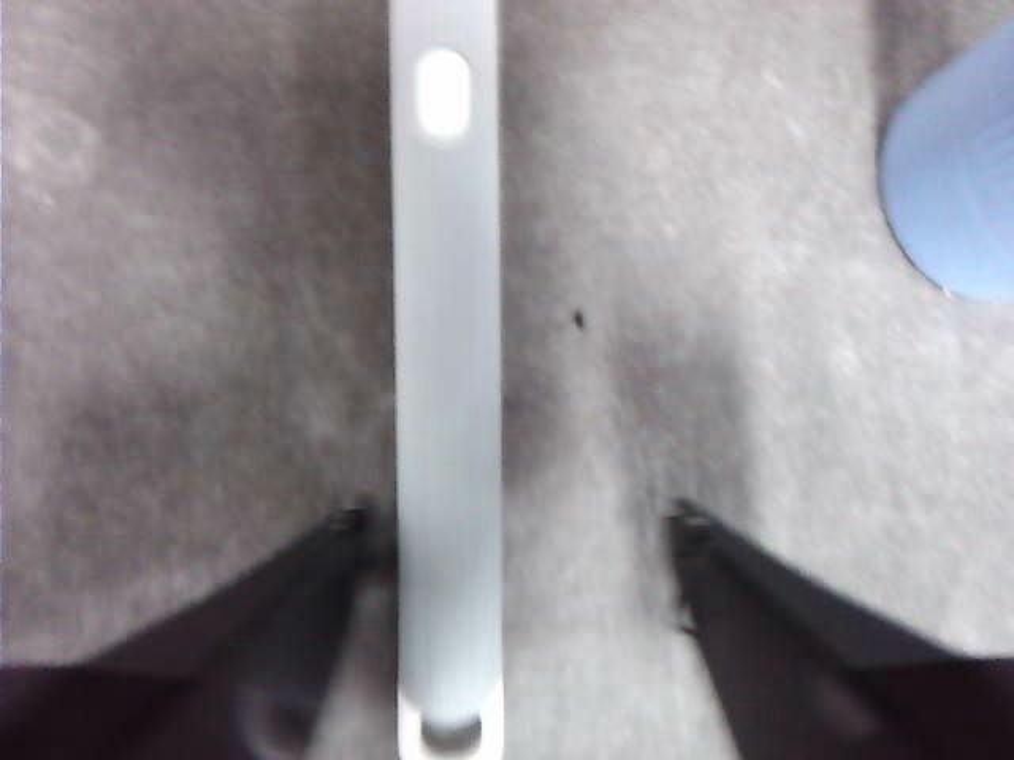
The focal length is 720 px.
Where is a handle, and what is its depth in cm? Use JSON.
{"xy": [446, 382], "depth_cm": 12.3}
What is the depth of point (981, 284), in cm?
16.8
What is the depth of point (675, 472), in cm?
15.5
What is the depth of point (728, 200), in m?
0.165
